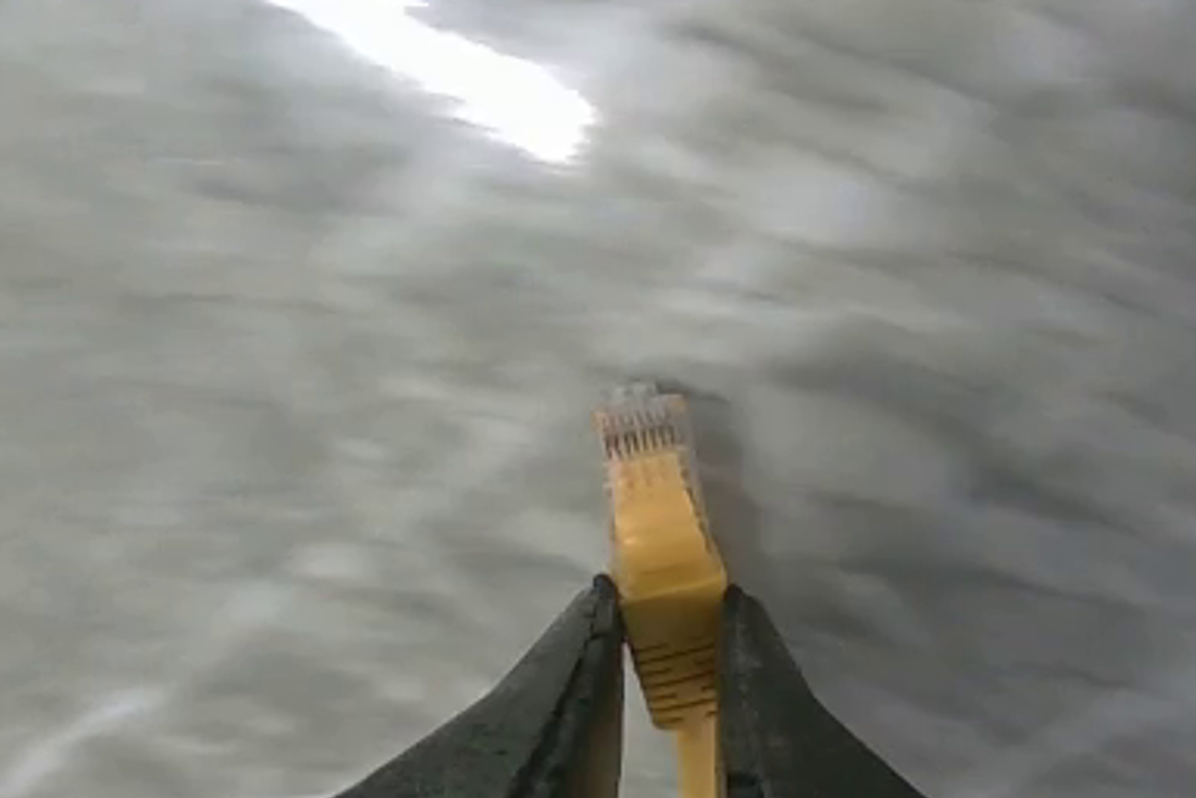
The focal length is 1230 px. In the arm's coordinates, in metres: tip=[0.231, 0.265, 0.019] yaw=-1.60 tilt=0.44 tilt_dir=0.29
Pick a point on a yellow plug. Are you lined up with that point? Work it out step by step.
Yellow plug: pixel (672, 582)
Where the gripper would land: (668, 620)
Offset right in the image ≈ 0.001 m
Offset up in the image ≈ 0.008 m
Image right, in the arm's axes = (cos(yaw), sin(yaw)) = (cos(-1.60), sin(-1.60)) = (-0.029, -1.000)
Image up, in the arm's axes = (-sin(yaw), cos(yaw)) = (1.000, -0.029)
Move = offset right · image right + offset up · image up = 0.001 · (-0.029, -1.000) + 0.008 · (1.000, -0.029) = (0.008, -0.001) m
New position = tip + move = (0.231, 0.265) + (0.008, -0.001) = (0.239, 0.264) m
Length of the move = √(0.008² + (-0.001)²) = 0.008 m
Lined up (within 0.02 m)? 0.008 < 0.02, so yes
